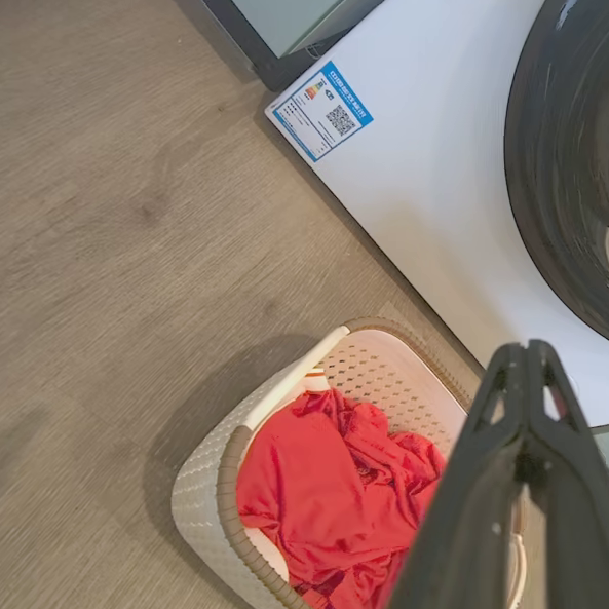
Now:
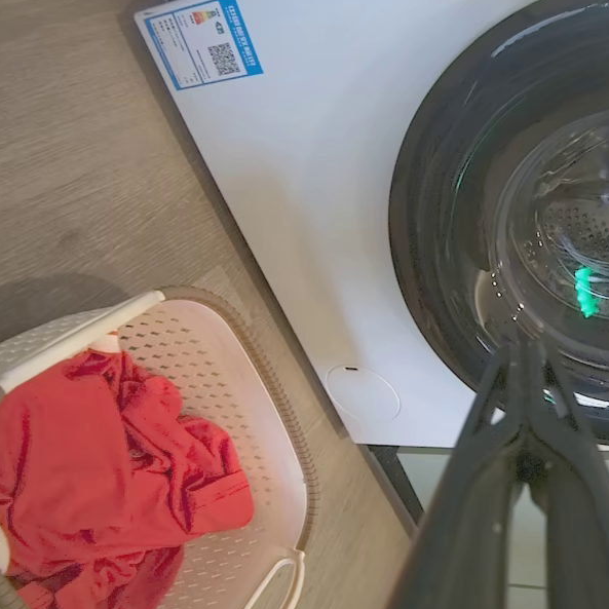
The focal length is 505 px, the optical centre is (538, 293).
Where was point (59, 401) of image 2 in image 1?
[295, 437]
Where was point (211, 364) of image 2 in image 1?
[402, 382]
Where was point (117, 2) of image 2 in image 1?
[250, 106]
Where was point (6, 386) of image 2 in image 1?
[250, 426]
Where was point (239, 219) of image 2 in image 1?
[392, 256]
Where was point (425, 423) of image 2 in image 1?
[607, 402]
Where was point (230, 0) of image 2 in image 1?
[330, 66]
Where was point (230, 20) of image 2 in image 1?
[335, 83]
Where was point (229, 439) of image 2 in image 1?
[432, 445]
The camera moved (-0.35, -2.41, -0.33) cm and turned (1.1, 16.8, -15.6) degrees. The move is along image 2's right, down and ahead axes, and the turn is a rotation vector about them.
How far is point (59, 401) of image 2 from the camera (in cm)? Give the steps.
In image 1: (295, 437)
Lens distortion: too large to triangulate
Depth ≈ 35.6 cm
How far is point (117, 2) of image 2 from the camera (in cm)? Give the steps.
In image 1: (250, 106)
Lens distortion: too large to triangulate
Depth ≈ 47.1 cm
